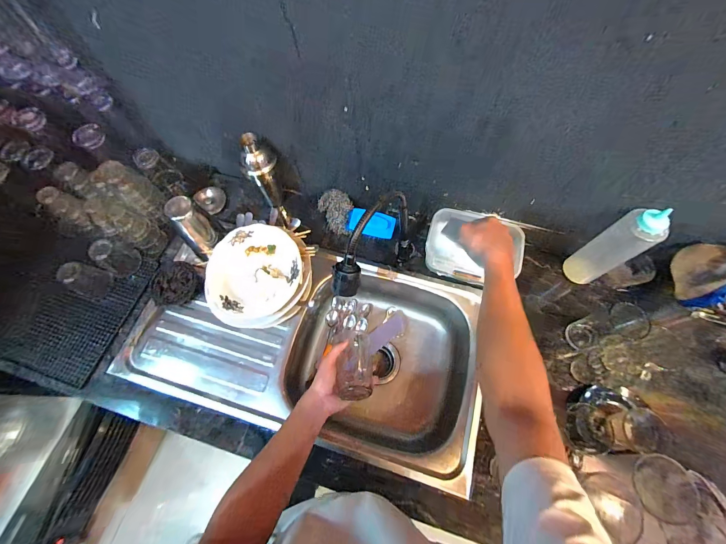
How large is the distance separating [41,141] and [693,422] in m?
1.540

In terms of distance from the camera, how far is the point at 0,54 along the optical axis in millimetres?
637

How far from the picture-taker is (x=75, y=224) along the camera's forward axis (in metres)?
0.706

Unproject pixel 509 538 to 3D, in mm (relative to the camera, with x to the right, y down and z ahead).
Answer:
(130, 236, 273)

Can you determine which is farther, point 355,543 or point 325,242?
point 325,242

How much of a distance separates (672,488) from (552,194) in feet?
1.782

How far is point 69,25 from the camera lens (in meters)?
0.563

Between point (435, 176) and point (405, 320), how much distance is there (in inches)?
14.32

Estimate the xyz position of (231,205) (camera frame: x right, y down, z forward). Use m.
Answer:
(-0.346, -0.176, 0.811)

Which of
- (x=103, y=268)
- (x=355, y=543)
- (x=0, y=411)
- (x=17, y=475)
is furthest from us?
(x=17, y=475)

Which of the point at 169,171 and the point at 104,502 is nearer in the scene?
the point at 169,171

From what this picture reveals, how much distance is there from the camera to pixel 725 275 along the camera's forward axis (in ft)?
1.570

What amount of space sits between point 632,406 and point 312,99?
84.1 cm

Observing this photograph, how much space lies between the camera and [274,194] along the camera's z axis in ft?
2.550

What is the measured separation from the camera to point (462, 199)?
0.671 m

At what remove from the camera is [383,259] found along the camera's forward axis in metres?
0.742

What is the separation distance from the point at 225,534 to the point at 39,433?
111.9 centimetres

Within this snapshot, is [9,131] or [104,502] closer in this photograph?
[9,131]

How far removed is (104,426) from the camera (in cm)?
113.8

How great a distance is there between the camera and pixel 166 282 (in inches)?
27.33

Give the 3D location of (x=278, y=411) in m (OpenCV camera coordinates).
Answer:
(-0.170, 0.281, 0.620)

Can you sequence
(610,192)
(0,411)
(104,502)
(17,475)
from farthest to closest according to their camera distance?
(104,502) > (17,475) > (0,411) > (610,192)

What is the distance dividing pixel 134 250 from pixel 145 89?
0.356 m
